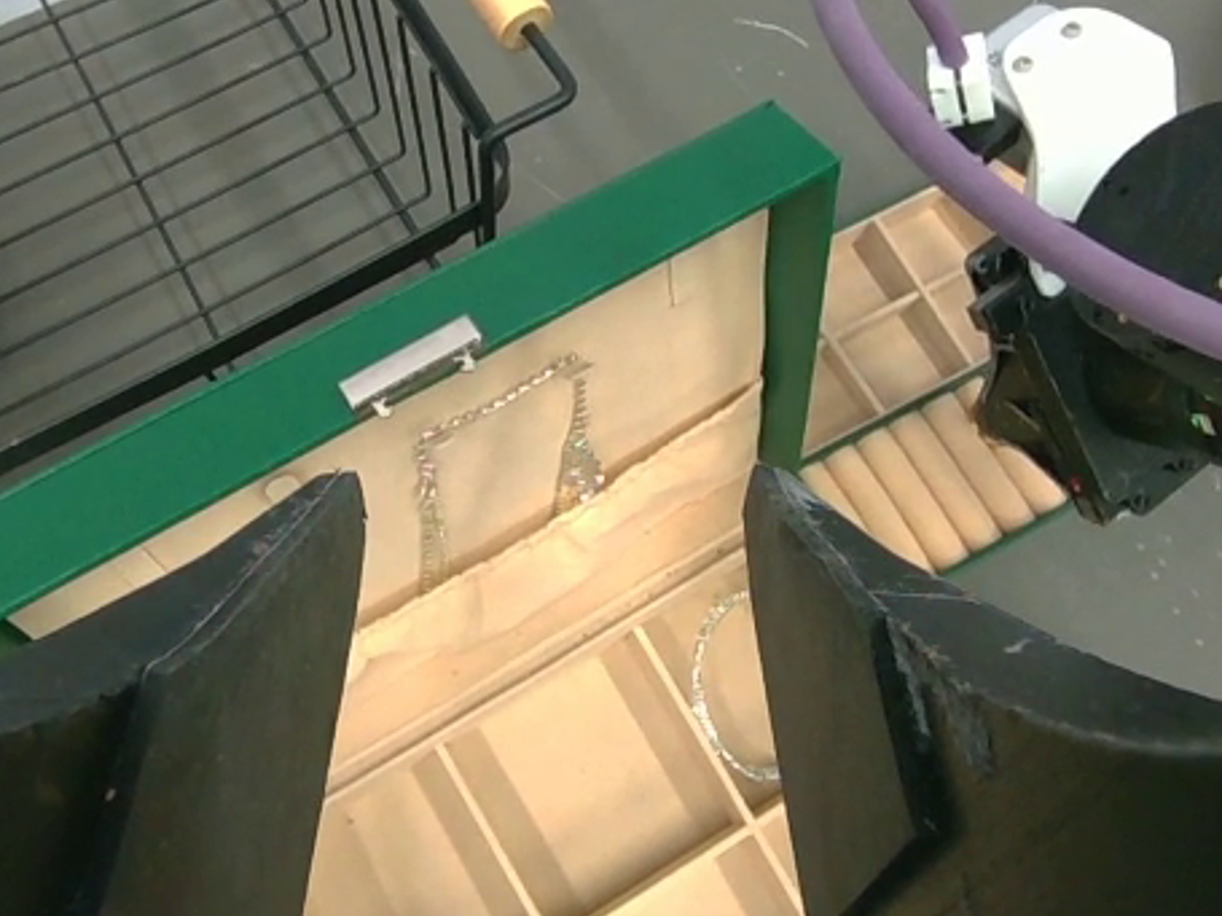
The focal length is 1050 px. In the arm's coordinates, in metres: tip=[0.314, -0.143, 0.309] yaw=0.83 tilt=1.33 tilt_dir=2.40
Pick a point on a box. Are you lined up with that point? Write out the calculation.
Box: at (543, 831)
Spot straight below the gripper: (556, 735)
Gap right in the picture ≈ -0.005 m
Gap up in the picture ≈ -0.034 m
Picture right, in the arm's axes = (cos(yaw), sin(yaw)) = (cos(0.83), sin(0.83)) = (0.675, 0.738)
Picture up, in the arm's axes = (-sin(yaw), cos(yaw)) = (-0.738, 0.675)
Move = gap right × picture right + gap up × picture up = -0.005 × (0.675, 0.738) + (-0.034) × (-0.738, 0.675) = (0.022, -0.027) m
Target = tip + move = (0.314, -0.143) + (0.022, -0.027) = (0.336, -0.170) m
Length of the move = √(0.022² + (-0.027)²) = 0.035 m
Lined up (within 0.02 m)? 0.035 ≥ 0.02, so no
